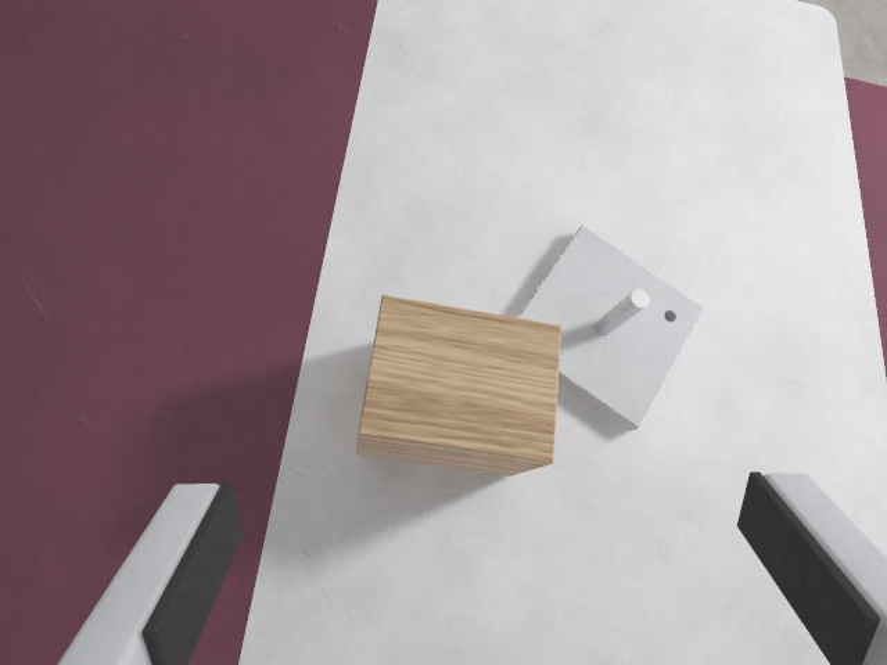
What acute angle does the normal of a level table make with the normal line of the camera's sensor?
20°.
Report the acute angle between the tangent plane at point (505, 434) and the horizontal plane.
0°.
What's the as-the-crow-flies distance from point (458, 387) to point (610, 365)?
3 inches.
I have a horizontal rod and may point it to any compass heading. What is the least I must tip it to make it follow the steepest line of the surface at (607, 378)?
0°.
